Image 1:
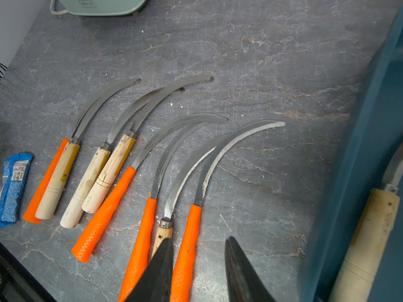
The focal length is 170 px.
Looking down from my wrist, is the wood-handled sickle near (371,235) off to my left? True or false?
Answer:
False.
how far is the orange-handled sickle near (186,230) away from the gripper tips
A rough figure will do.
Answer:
143 millimetres.
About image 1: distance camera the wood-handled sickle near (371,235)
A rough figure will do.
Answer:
162 millimetres.
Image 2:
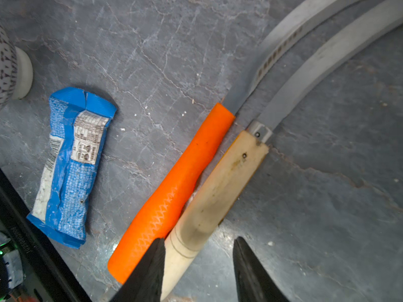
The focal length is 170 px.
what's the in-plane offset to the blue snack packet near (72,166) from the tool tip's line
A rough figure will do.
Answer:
Left 107 millimetres, then up 14 millimetres.
